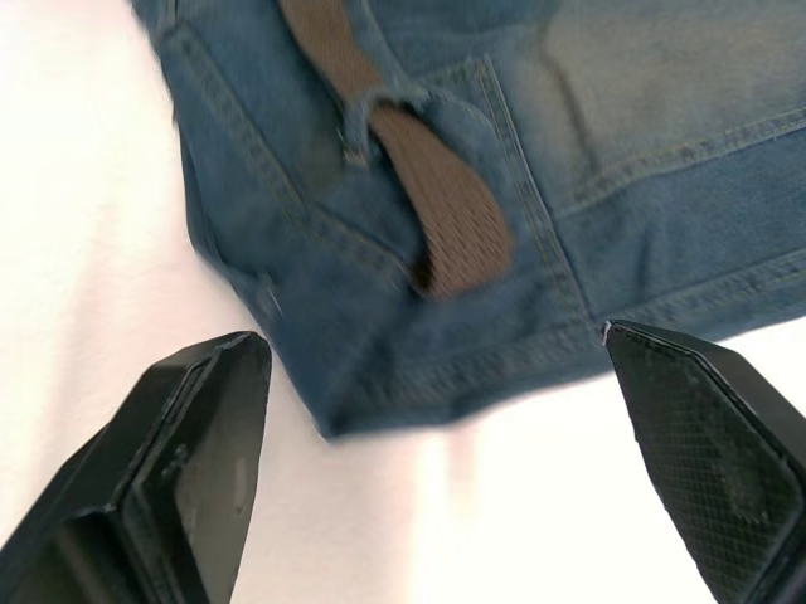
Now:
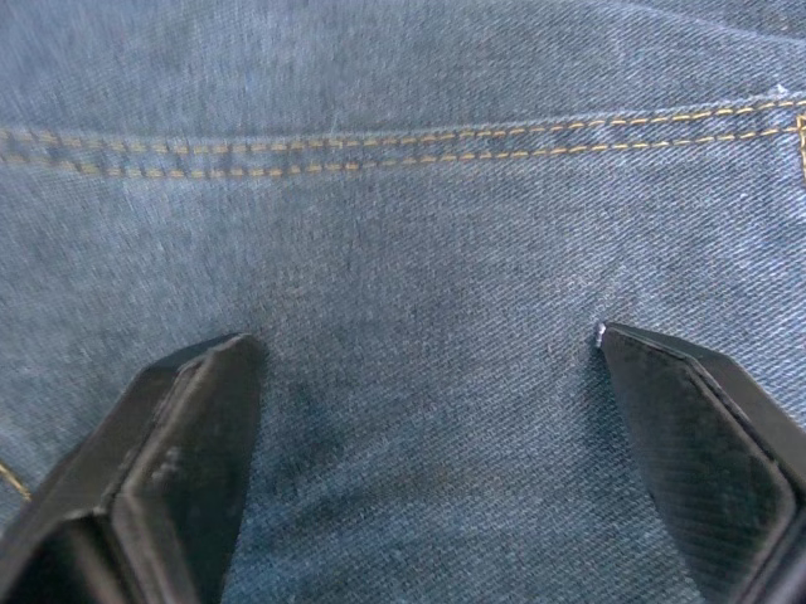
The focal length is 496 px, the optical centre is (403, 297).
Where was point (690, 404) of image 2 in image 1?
on the gripper
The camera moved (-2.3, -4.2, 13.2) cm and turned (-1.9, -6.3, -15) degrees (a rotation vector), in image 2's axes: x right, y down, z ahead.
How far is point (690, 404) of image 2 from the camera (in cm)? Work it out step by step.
Match in image 1: it moves with the camera, so can't triangulate
Depth by eye ≈ 7.1 cm
